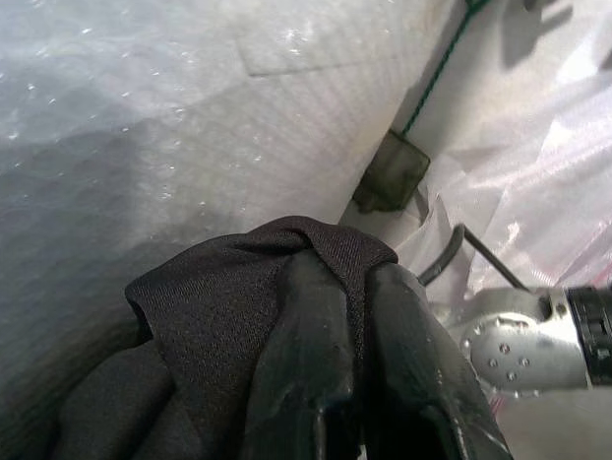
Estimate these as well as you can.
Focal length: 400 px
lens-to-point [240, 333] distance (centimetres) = 9
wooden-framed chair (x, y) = no wooden-framed chair visible
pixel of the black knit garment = [220, 321]
